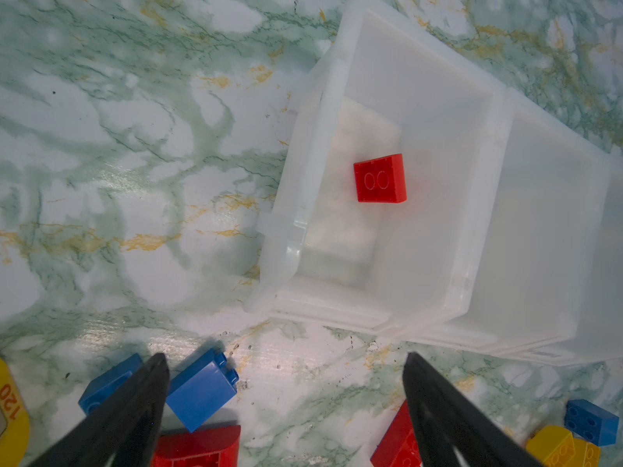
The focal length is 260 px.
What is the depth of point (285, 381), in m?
0.218
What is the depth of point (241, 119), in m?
0.196
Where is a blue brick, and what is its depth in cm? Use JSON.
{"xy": [202, 388], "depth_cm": 18.2}
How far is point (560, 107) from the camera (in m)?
0.312
